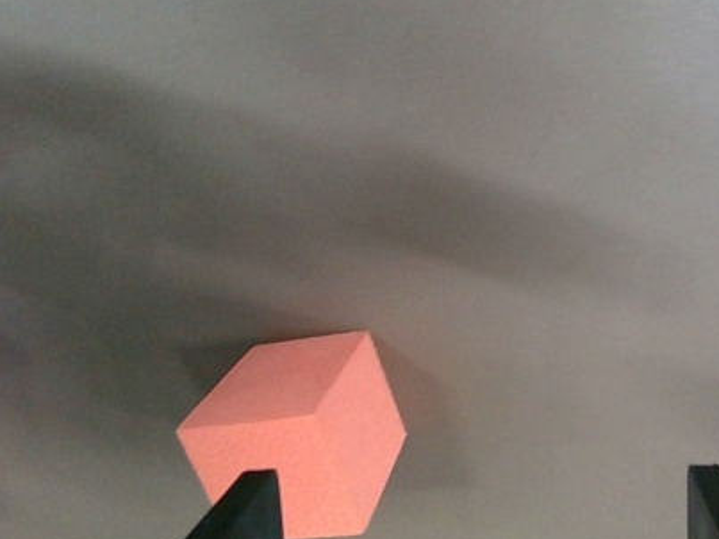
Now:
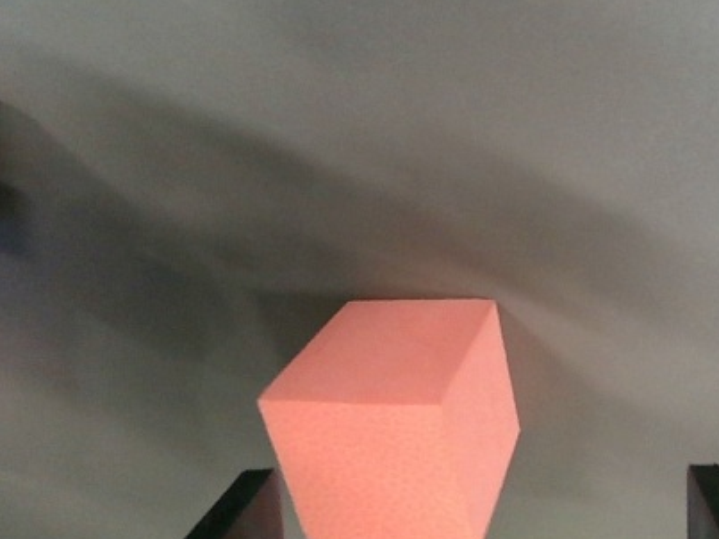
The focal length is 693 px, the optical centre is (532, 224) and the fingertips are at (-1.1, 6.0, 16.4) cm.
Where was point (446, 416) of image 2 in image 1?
[325, 425]
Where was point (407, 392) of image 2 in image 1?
[294, 410]
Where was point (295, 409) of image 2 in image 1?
[207, 433]
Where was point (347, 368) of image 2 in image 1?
[247, 396]
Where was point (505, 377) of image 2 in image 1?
[385, 391]
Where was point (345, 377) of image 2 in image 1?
[246, 403]
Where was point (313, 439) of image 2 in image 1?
[224, 456]
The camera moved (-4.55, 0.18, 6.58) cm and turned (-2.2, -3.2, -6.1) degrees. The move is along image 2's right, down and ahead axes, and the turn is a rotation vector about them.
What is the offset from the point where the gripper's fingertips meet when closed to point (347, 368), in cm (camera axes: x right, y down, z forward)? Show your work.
In image 1: (247, 396)
Lens distortion: small
Corrected for the turn = (247, 396) rotated by (2.2, 3.2, 6.1) degrees = (279, 336)
Parallax in x = 279 - 347 = -68 px
Pixels from centre = 279 - 532 = -253 px
Depth = (focal length · move right - pixels from centre · move ahead) / parallax = (693 · (-4.55) - (-253) · 6.58) / (-68) = (-3153.15 - (-1664.74)) / (-68) = -1488.41 / (-68) = 21.9 cm
Right of the camera = (x - centre x) · depth / focal length = (347 - 532) · 21.9 / 693 = -5.8 cm
Down from the camera = (y - centre y) · depth / focal length = (368 - 224) · 21.9 / 693 = 4.6 cm
Offset = (right, down, depth) - fingertips = (-5.8, 4.6, 21.9) - (-1.1, 6.0, 16.4) = (-4.7, -1.4, 5.5) cm
Is that point where the fingertips would close? no
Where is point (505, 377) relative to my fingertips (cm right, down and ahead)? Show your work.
In image 1: (385, 391)
Lens distortion: small
Corrected for the turn = (385, 391) rotated by (2.2, 3.2, 6.1) degrees = (411, 347)
Parallax in x = 411 - 505 = -94 px
Pixels from centre = 411 - 532 = -121 px
Depth = (focal length · move right - pixels from centre · move ahead) / parallax = (693 · (-4.55) - (-121) · 6.58) / (-94) = (-3153.15 - (-796.18)) / (-94) = -2356.97 / (-94) = 25.1 cm
Right of the camera = (x - centre x) · depth / focal length = (505 - 532) · 25.1 / 693 = -1.0 cm
Down from the camera = (y - centre y) · depth / focal length = (377 - 224) · 25.1 / 693 = 5.5 cm
Offset = (right, down, depth) - fingertips = (-1.0, 5.5, 25.1) - (-1.1, 6.0, 16.4) = (0.1, -0.5, 8.7) cm
Is that point where the fingertips would close? no
